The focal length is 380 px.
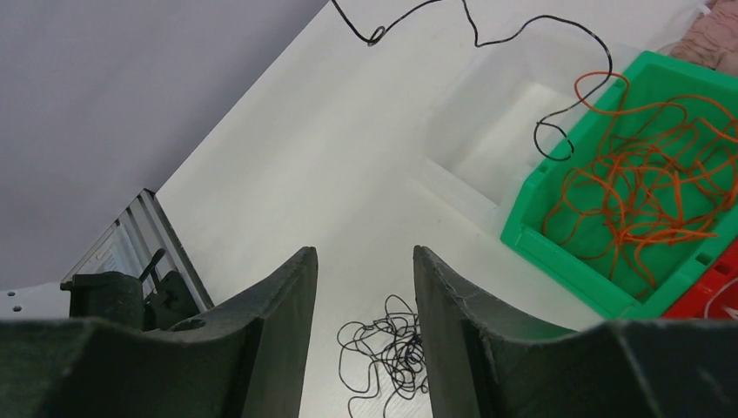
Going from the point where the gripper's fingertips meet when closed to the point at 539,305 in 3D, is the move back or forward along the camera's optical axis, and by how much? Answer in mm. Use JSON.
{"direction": "forward", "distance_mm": 175}

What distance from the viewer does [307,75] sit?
59.0cm

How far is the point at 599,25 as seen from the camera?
0.405 meters

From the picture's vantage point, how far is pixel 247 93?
2.100 feet

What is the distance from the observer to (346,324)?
0.396 meters

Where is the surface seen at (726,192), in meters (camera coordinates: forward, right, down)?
(0.280, 0.270, -0.013)

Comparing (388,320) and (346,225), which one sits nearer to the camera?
(388,320)

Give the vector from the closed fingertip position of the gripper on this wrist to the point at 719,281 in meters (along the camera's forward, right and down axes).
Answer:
(0.066, 0.205, 0.024)

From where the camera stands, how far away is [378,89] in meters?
0.512

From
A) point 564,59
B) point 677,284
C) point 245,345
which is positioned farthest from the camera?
point 564,59

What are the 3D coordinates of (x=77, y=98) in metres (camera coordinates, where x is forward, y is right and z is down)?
(0.535, -0.417, -0.160)

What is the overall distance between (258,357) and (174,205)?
61.8cm

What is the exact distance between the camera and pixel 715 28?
0.971 ft

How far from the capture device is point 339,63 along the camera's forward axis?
0.569 m

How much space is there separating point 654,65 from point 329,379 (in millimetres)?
392

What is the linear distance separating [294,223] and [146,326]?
0.200 metres

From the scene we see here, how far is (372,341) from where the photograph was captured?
0.376 meters

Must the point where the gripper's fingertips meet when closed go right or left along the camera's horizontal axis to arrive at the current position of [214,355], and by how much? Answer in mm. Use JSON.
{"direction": "left", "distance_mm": 18}

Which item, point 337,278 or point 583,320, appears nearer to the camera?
point 583,320

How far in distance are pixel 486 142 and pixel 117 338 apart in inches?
16.26

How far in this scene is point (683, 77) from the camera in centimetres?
27.3

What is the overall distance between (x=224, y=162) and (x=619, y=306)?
53.9 centimetres

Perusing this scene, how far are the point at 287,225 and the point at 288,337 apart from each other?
405mm

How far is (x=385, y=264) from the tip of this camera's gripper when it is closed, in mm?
258

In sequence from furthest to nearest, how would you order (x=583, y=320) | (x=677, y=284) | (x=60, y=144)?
(x=60, y=144), (x=583, y=320), (x=677, y=284)

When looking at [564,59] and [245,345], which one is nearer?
[245,345]

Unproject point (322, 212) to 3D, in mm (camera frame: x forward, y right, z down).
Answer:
(469, -55, 3)
